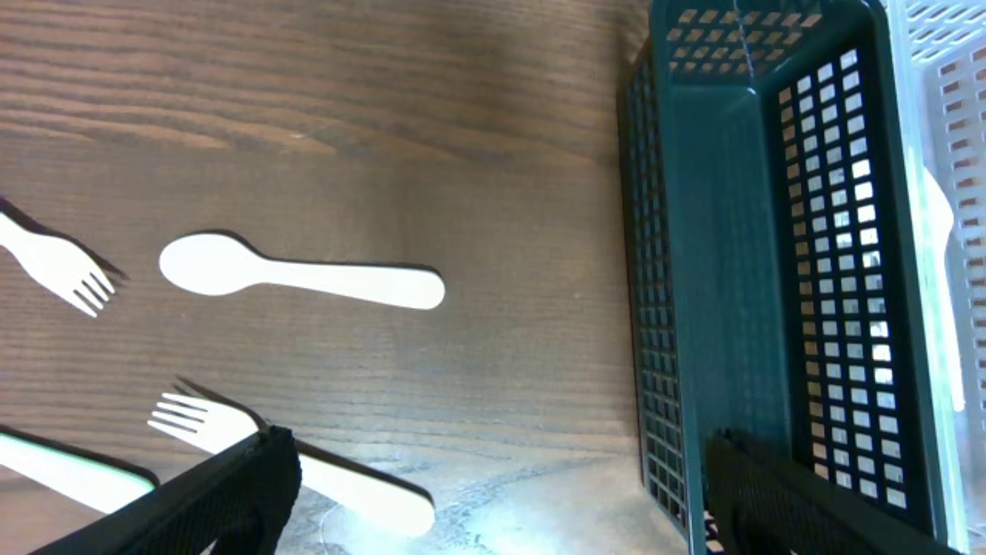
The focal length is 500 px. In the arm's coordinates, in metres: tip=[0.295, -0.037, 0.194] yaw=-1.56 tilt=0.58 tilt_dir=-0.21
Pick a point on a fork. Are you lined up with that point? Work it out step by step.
Fork: pixel (56, 262)
Spot straight below the gripper: (444, 372)
Error right in the picture: about -0.214 m
Error up in the picture: about 0.058 m
Picture right, in the arm's axes = (cos(yaw), sin(yaw)) = (cos(-1.56), sin(-1.56)) = (0.011, -1.000)
Picture up, in the arm's axes = (-sin(yaw), cos(yaw)) = (1.000, 0.011)
Move = error right * picture right + error up * picture up = -0.214 * (0.011, -1.000) + 0.058 * (1.000, 0.011) = (0.056, 0.215) m
Goal = tip + move = (0.295, -0.037) + (0.056, 0.215) = (0.351, 0.178) m
Length of the move = sqrt(0.056^2 + 0.215^2) = 0.222 m
Lined up (within 0.02 m)? 0.222 >= 0.02, so no
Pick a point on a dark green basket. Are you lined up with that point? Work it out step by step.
Dark green basket: pixel (778, 332)
Spot straight below the gripper: (444, 372)
Error right in the picture: about 0.214 m
Error up in the picture: about 0.026 m
Picture right, in the arm's axes = (cos(yaw), sin(yaw)) = (cos(-1.56), sin(-1.56)) = (0.011, -1.000)
Picture up, in the arm's axes = (-sin(yaw), cos(yaw)) = (1.000, 0.011)
Move = error right * picture right + error up * picture up = 0.214 * (0.011, -1.000) + 0.026 * (1.000, 0.011) = (0.028, -0.214) m
Goal = tip + move = (0.295, -0.037) + (0.028, -0.214) = (0.323, -0.251) m
Length of the move = sqrt(0.028^2 + (-0.214)^2) = 0.216 m
Lined up (within 0.02 m)? 0.216 >= 0.02, so no
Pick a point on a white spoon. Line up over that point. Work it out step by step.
White spoon: pixel (210, 264)
Spot straight below the gripper: (444, 372)
Error right in the picture: about -0.134 m
Error up in the picture: about 0.060 m
Picture right, in the arm's axes = (cos(yaw), sin(yaw)) = (cos(-1.56), sin(-1.56)) = (0.011, -1.000)
Picture up, in the arm's axes = (-sin(yaw), cos(yaw)) = (1.000, 0.011)
Move = error right * picture right + error up * picture up = -0.134 * (0.011, -1.000) + 0.060 * (1.000, 0.011) = (0.059, 0.135) m
Goal = tip + move = (0.295, -0.037) + (0.059, 0.135) = (0.354, 0.098) m
Length of the move = sqrt(0.059^2 + 0.135^2) = 0.147 m
Lined up to begin with (within 0.02 m)? 0.147 >= 0.02, so no
